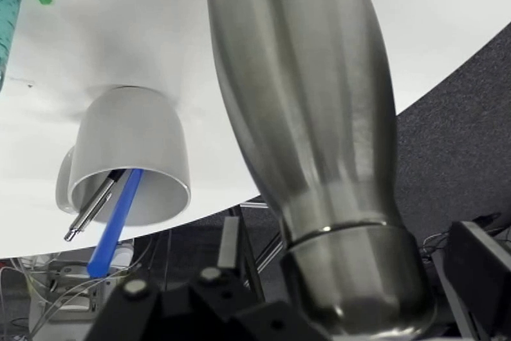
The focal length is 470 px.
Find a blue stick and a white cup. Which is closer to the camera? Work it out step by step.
Blue stick: at (117, 225), depth ≈ 24.7 cm
White cup: at (131, 135), depth ≈ 36.2 cm
Comparison: 24.7 < 36.2
Closer to the camera: blue stick
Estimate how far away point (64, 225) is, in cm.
63.2
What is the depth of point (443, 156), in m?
2.071
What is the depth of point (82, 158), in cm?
36.6
